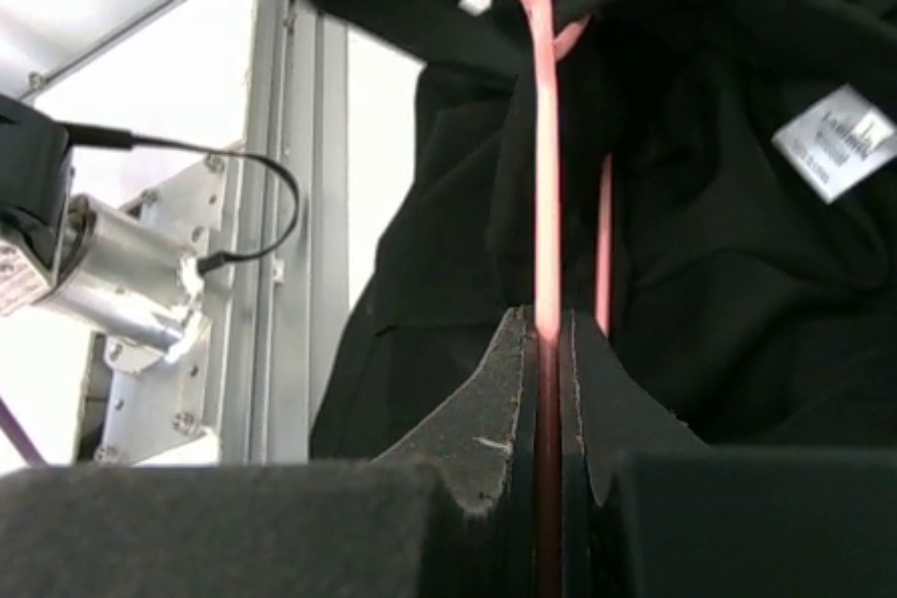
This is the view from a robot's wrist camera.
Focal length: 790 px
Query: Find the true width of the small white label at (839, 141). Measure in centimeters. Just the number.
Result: 3.3
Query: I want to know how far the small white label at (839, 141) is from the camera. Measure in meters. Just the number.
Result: 0.268
